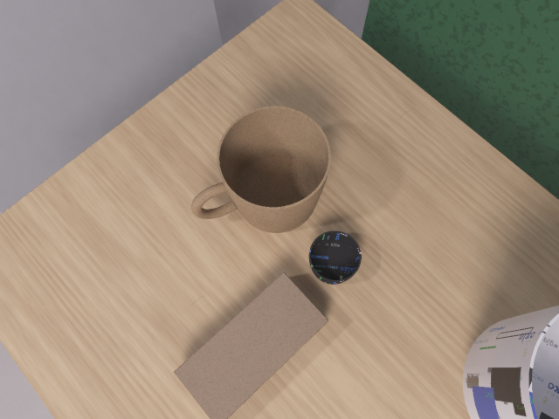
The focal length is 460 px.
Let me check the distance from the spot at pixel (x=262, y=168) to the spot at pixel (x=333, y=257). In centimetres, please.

12 centimetres.

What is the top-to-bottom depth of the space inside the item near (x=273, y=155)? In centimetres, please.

8 centimetres.

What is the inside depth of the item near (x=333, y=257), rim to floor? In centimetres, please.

2 centimetres.

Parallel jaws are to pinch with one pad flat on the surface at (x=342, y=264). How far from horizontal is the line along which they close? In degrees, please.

90 degrees.

